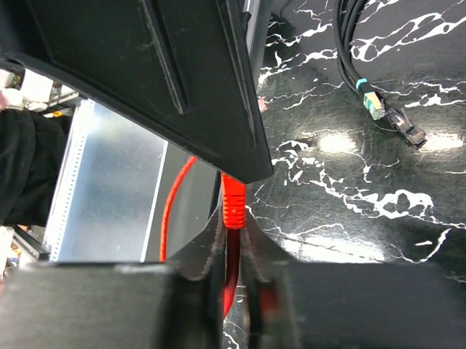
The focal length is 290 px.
If the arm swaps the places of the teal-marked plug at <373, 105> and the boot at <233, 207>, which way does the boot at <233, 207> travel in the image, left or right?
a. left b. right
=> b
If a plate must go to the right of both the teal-marked plug at <373, 105> and the boot at <233, 207> in the image, which one must it go beside, the teal-marked plug at <373, 105> or the boot at <233, 207>?
a. the teal-marked plug b. the boot
=> a
Using a camera frame where z increases straight out from the lens, is the z value of the boot at <233, 207> smaller than that of the teal-marked plug at <373, 105>?
a. no b. yes
=> b
If a printer prints this photo starting from its top edge, which of the teal-marked plug at <373, 105> or the boot at <233, 207> gets printed first?
a. the teal-marked plug b. the boot
=> a
In a top-to-bottom list of what's in the photo, would the boot at <233, 207> be placed after the teal-marked plug at <373, 105>?
a. no b. yes
=> b
